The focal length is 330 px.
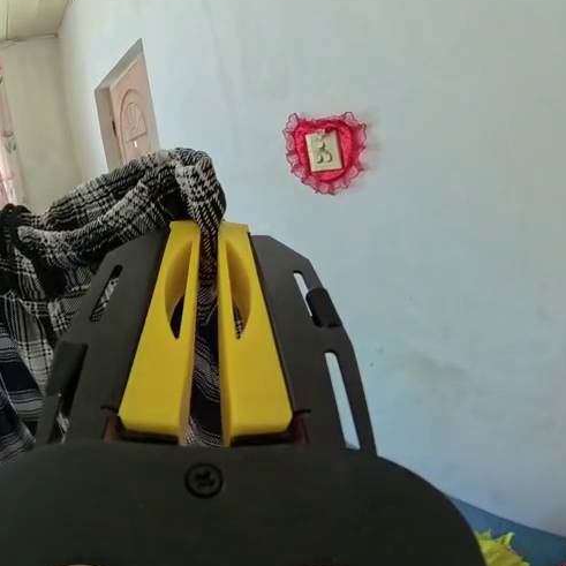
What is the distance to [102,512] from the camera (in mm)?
41

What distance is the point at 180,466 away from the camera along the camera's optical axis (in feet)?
0.16

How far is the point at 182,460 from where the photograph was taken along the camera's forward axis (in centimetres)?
5.1

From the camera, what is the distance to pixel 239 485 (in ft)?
0.17

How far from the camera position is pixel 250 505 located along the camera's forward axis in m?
0.05

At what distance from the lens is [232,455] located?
0.177 ft

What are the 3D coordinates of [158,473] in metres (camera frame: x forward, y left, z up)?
(0.048, 0.019, -0.033)

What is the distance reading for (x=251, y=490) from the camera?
5.0 cm

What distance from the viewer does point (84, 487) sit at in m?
0.04

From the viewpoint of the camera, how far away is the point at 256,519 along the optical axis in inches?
1.85
